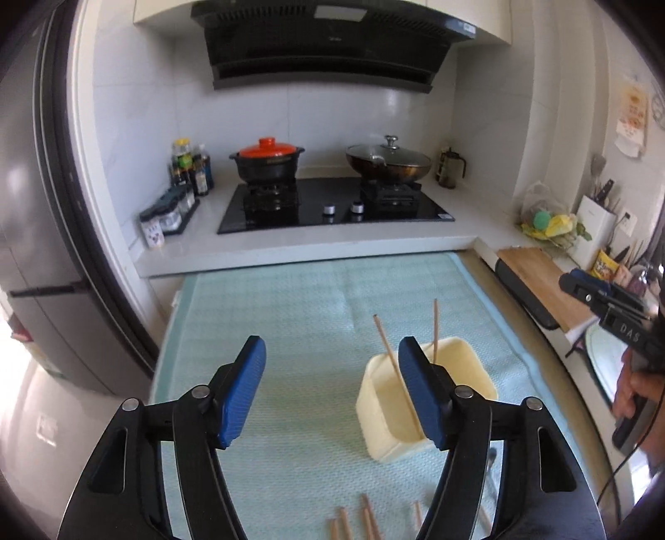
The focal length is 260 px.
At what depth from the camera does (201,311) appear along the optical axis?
51.7 centimetres

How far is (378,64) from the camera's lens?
27.81 inches

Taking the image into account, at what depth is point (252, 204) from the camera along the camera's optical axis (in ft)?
2.52

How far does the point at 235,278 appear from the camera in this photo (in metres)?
0.60

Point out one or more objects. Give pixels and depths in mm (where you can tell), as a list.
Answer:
- black gas hob (337, 204)
- fridge (38, 233)
- light green mat (299, 324): 506 mm
- cream utensil holder (380, 419): 250 mm
- red-lidded pot (268, 160): 694 mm
- lidded wok (389, 160): 720 mm

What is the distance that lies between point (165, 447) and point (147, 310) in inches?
18.45

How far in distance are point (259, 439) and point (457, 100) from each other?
1.39 m

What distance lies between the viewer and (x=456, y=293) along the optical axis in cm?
58.7

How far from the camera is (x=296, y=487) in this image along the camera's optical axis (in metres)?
0.27

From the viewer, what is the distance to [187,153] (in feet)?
2.60

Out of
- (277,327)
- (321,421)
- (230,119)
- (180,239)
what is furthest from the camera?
(230,119)

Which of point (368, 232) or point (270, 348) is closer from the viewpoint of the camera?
point (270, 348)

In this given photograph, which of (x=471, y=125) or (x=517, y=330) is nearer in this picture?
(x=517, y=330)

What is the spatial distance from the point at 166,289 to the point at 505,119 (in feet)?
4.24

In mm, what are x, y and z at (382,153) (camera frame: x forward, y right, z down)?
(756, 168, -395)

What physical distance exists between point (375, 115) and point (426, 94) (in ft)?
0.92

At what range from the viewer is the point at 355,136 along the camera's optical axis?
3.258ft

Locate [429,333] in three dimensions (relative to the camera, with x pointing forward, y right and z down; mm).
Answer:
(490, 203, 119)
